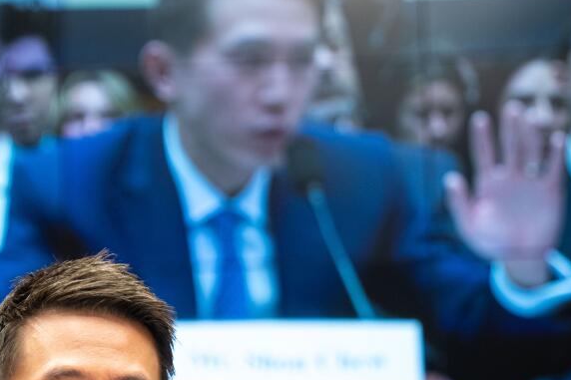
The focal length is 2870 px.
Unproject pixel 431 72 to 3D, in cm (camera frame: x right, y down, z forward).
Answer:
(61, -49, 1196)

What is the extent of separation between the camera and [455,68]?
12.0 meters

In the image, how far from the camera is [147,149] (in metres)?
12.0

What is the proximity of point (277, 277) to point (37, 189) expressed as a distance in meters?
1.09

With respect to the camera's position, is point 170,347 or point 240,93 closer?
point 170,347

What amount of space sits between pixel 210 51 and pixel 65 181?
813 mm

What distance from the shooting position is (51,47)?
1205cm

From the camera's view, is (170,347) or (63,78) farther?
(63,78)

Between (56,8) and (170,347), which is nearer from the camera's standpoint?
(170,347)

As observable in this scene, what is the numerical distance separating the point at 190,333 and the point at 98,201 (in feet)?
2.41

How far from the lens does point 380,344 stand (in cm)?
1163

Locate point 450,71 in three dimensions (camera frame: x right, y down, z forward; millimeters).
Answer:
(686, -493, 11955)

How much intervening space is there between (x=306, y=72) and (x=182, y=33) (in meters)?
0.57

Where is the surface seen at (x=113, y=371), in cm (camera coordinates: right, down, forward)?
(-21, 23, 357)

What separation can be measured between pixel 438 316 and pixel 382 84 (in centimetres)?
103

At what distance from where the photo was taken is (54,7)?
12158 mm

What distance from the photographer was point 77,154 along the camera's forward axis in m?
12.0

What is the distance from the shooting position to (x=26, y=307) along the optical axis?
12.3ft

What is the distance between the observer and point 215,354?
11.6 m

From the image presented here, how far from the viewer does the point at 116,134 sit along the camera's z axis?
39.4 feet

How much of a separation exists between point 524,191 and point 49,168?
1978mm
